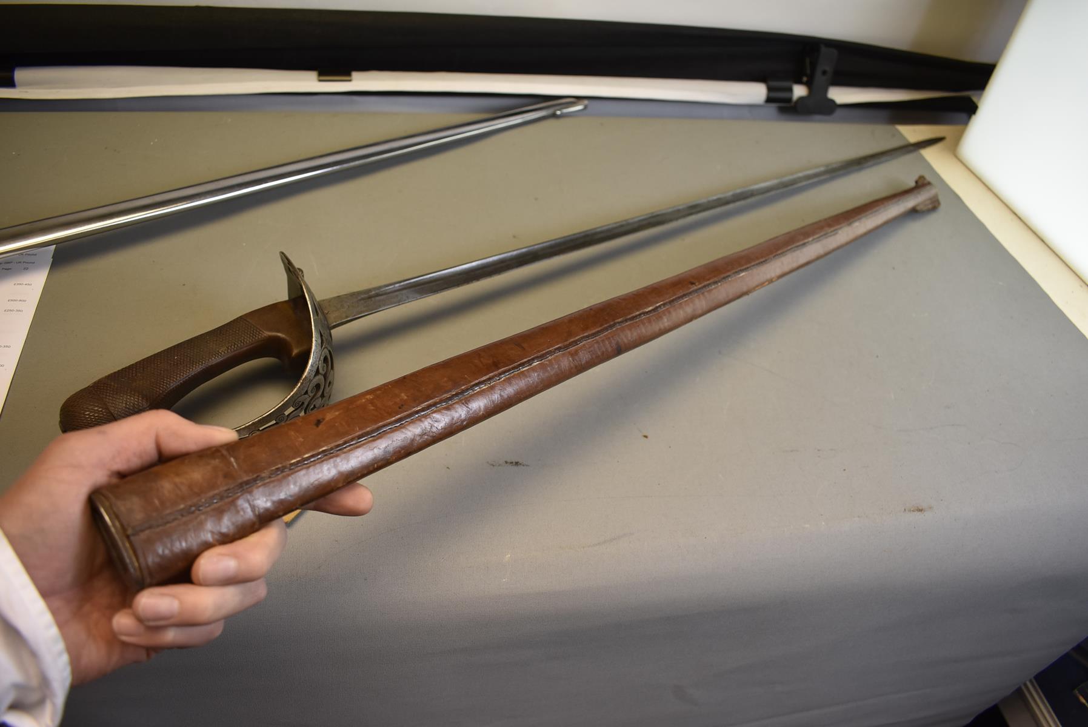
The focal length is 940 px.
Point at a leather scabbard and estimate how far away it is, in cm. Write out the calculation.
Position in the image: (431, 405)
Edge pixels: (111, 542), (934, 190)
Span in the image = √((934 - 111)² + (542 - 190)²) = 895 px
Actual span ≈ 59.9 cm
Depth = focal length × actual span / span in the image = 940 × 59.9 / 895 = 62.9 cm
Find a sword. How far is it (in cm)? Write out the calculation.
Position in the image: (314, 320)
Edge pixels: (60, 417), (941, 137)
Span in the image = √((941 - 60)² + (417 - 137)²) = 924 px
Actual span ≈ 73.6 cm
Depth = focal length × actual span / span in the image = 940 × 73.6 / 924 = 74.9 cm
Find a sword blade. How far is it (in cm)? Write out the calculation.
Position in the image: (580, 242)
Edge pixels: (328, 311), (941, 137)
Span in the image = √((941 - 328)² + (311 - 137)²) = 637 px
Actual span ≈ 61.4 cm
Depth = focal length × actual span / span in the image = 940 × 61.4 / 637 = 90.6 cm
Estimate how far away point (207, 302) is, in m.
0.894
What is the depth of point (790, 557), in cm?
78.3
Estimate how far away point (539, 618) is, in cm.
74.3
